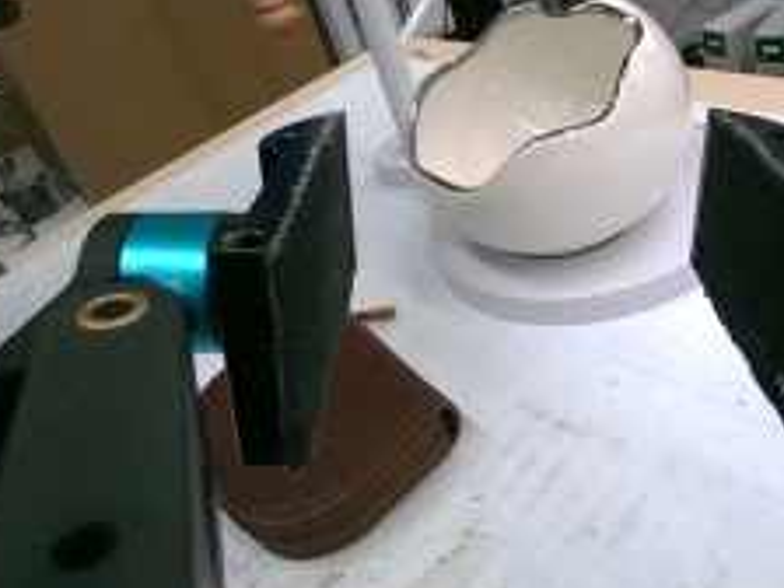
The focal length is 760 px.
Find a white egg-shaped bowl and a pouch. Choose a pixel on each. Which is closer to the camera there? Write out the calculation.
White egg-shaped bowl: at (582, 57), depth ≈ 37.9 cm
Pouch: at (390, 421), depth ≈ 28.5 cm
Compare the depths: 28.5 < 37.9
Closer: pouch
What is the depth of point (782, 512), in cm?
24.1
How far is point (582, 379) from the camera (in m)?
0.31
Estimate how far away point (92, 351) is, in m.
0.07
